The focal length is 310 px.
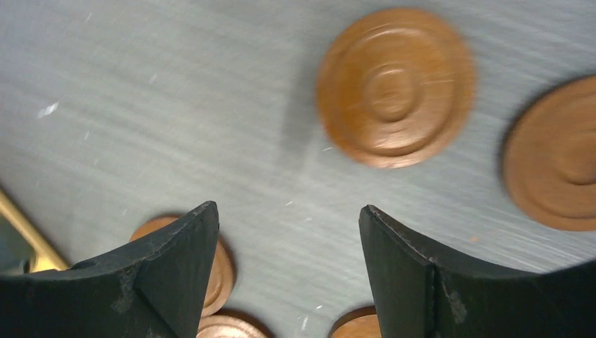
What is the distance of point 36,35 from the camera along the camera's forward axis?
256mm

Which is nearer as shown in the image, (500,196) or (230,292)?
(500,196)

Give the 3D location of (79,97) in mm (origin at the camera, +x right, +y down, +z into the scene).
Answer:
(-190, -67, 266)

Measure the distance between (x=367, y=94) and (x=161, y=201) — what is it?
205mm

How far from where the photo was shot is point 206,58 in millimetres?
238

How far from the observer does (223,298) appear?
0.291m

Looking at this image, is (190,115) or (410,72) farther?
(190,115)

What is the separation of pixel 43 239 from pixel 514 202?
1.467 feet

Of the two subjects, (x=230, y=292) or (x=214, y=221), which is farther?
(x=230, y=292)

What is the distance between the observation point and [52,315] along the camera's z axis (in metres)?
0.051

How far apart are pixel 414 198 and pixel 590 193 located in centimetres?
11.9

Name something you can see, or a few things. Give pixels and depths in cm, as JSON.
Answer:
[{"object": "coaster", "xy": [396, 86], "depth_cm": 21.3}]

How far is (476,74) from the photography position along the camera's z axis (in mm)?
211

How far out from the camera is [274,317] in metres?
0.301

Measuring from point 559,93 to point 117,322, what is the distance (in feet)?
0.875

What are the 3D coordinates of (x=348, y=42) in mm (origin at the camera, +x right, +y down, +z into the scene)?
(37, -90, 209)

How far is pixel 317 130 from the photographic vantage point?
24.1 cm

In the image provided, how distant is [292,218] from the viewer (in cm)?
26.6
